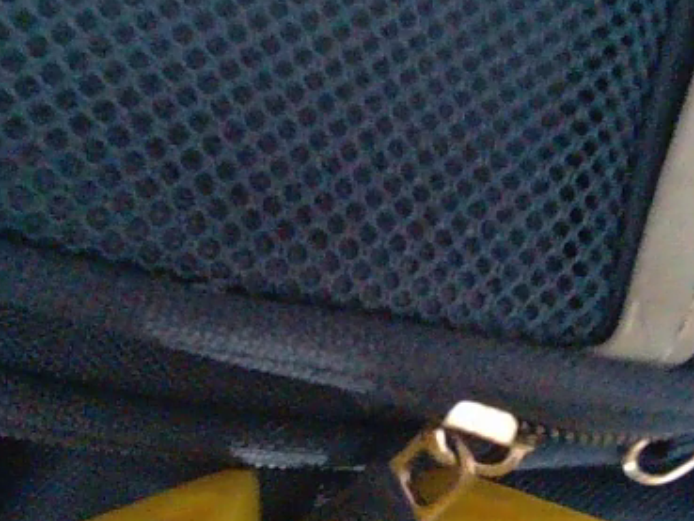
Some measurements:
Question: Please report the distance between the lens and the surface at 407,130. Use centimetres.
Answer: 8.4 cm

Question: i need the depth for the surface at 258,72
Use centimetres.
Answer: 7.8 cm

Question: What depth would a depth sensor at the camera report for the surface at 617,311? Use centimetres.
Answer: 9.0 cm

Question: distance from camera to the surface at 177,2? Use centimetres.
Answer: 7.4 cm

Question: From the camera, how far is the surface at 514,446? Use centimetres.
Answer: 8.9 cm

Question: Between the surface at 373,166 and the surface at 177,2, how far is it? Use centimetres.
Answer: 2.7 cm

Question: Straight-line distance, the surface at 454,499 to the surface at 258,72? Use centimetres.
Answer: 5.0 cm

